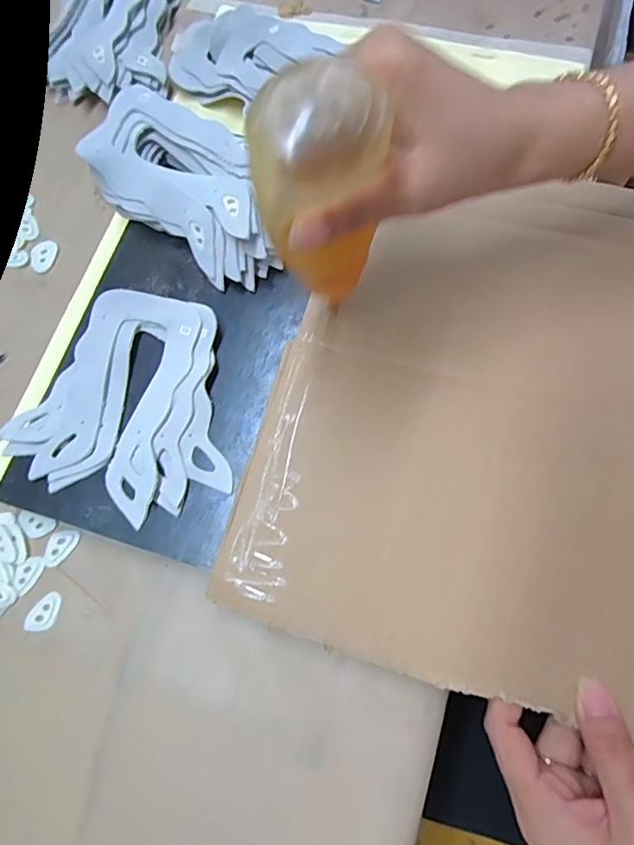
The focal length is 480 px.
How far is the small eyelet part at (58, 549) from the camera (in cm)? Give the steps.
Edges: (73, 530), (46, 567)
Real size ≈ 2.9 cm
Size in pixels = √((73 - 46)² + (567 - 530)²) = 46 px
Depth = focal length · real size / size in pixels = 480 · 2.9 / 46 = 30.3 cm
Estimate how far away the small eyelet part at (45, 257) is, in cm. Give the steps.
Edges: (44, 240), (44, 273)
Real size ≈ 2.5 cm
Size in pixels = 273 - 240 = 33 px
Depth = focal length · real size / size in pixels = 480 · 2.5 / 33 = 36.4 cm
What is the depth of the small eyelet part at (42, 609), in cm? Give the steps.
Edges: (58, 592), (26, 632)
Real size ≈ 3.0 cm
Size in pixels = √((58 - 26)² + (632 - 592)²) = 51 px
Depth = focal length · real size / size in pixels = 480 · 3.0 / 51 = 28.2 cm
